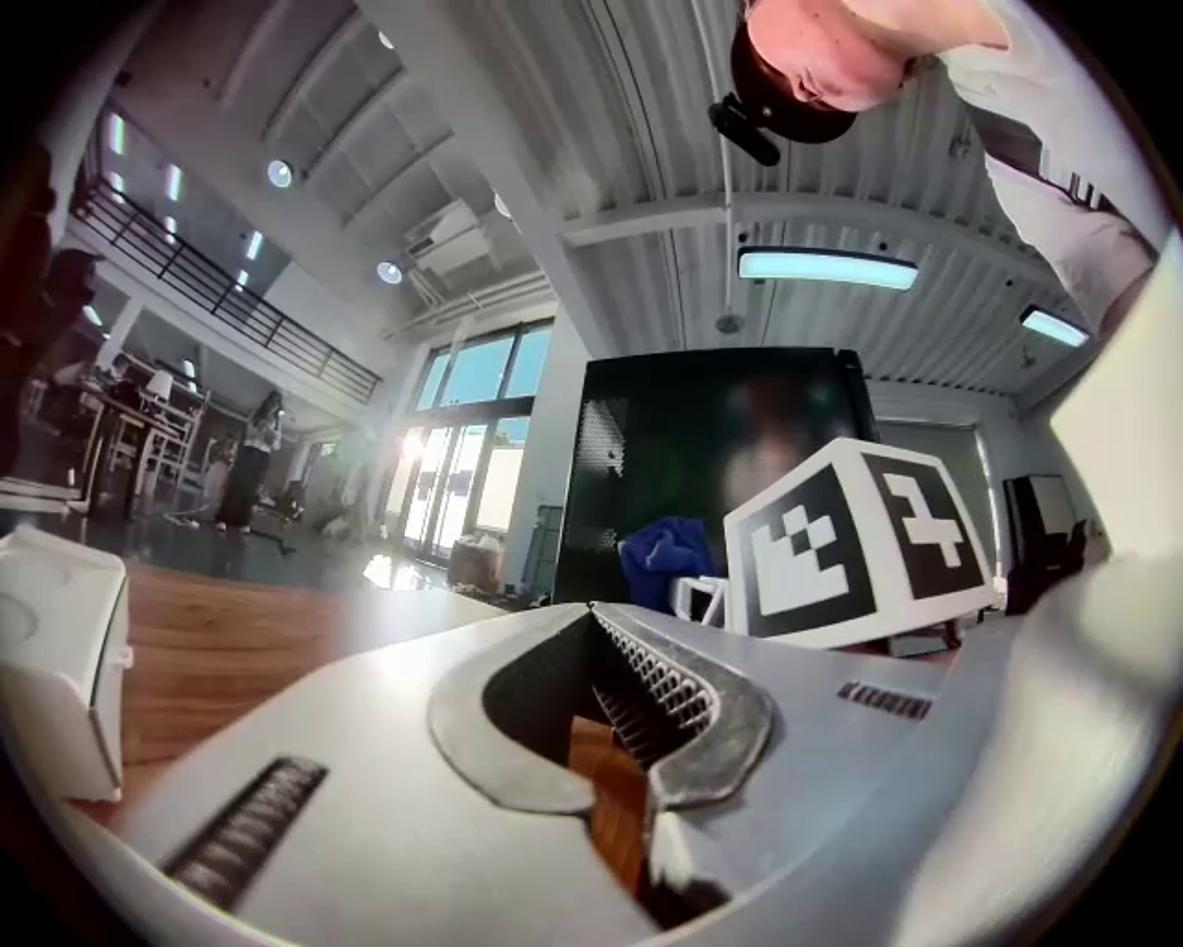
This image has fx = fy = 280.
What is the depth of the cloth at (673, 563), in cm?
24.9
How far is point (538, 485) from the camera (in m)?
3.343
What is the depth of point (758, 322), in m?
2.072
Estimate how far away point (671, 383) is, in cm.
34.6
